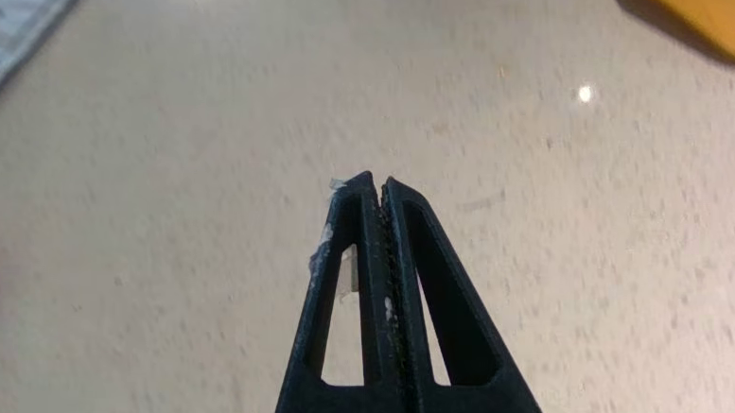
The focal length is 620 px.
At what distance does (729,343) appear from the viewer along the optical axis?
0.303 meters

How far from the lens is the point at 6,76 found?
1.494 feet

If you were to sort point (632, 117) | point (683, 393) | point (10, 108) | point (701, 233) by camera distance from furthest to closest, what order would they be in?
1. point (10, 108)
2. point (632, 117)
3. point (701, 233)
4. point (683, 393)

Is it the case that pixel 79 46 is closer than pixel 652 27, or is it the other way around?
pixel 652 27

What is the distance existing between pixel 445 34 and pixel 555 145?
0.116m

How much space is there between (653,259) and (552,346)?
73 mm

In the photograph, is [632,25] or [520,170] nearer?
[520,170]

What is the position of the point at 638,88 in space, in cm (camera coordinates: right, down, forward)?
(16.6, -7.3, 39.0)

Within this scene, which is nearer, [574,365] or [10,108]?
[574,365]

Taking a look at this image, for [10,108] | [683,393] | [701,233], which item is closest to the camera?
[683,393]

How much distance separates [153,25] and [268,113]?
0.142 meters

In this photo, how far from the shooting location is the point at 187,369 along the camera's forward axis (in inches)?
12.63

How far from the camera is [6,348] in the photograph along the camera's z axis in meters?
0.337

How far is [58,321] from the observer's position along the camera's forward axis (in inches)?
13.48

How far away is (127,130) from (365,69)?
171 millimetres

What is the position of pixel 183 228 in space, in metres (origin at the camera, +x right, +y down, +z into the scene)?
(-0.114, 0.013, 0.368)

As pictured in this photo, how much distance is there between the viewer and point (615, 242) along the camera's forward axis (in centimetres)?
33.7

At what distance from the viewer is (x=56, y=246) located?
370 mm

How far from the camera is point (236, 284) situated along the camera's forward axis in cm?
34.4

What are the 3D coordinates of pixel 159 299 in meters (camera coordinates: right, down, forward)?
(-0.121, 0.054, 0.344)

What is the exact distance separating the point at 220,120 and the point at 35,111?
148mm

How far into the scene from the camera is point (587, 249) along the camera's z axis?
33.6 centimetres

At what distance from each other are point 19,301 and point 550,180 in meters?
0.324
